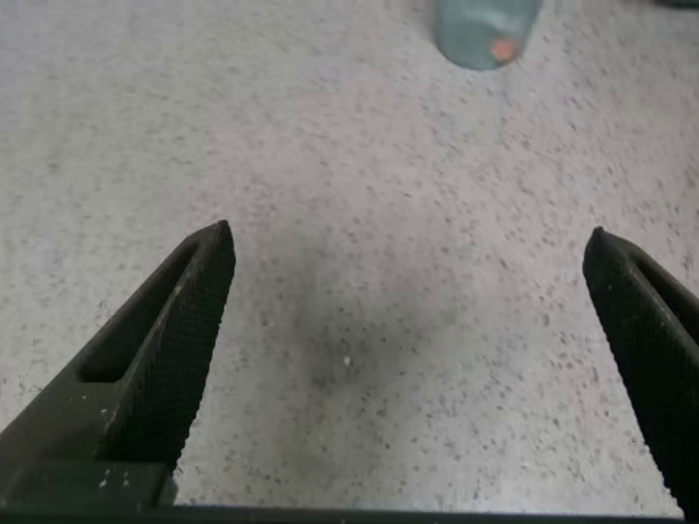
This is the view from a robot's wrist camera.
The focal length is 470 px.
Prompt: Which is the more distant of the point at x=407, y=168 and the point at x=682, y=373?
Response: the point at x=407, y=168

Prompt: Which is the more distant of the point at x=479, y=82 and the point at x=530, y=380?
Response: the point at x=479, y=82

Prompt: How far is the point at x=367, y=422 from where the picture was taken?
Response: about 27.5 centimeters

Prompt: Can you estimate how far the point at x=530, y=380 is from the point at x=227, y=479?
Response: about 18.5 centimeters

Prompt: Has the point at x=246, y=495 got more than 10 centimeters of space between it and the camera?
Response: yes

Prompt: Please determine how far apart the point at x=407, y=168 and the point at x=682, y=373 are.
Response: about 26.2 centimeters

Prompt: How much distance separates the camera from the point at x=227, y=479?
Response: about 27.3 centimeters

